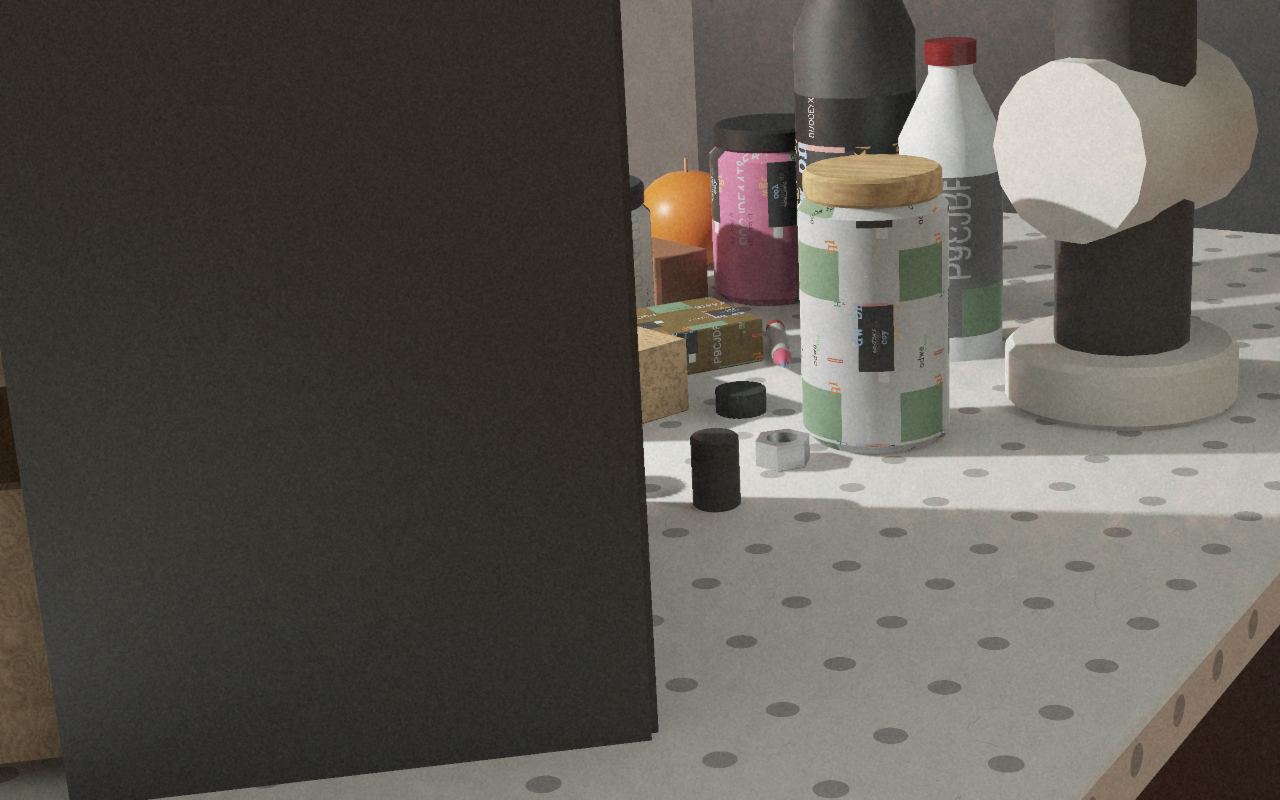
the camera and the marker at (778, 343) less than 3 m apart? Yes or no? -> yes
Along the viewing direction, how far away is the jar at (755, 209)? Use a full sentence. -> From the lens, the jar at (755, 209) is about 1.302 m away.
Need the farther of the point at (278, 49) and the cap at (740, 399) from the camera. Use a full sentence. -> Of the point at (278, 49) and the cap at (740, 399), the camera is farther from the cap at (740, 399).
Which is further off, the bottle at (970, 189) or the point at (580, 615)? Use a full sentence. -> From the camera's viewpoint, the farther of the bottle at (970, 189) and the point at (580, 615) is the bottle at (970, 189).
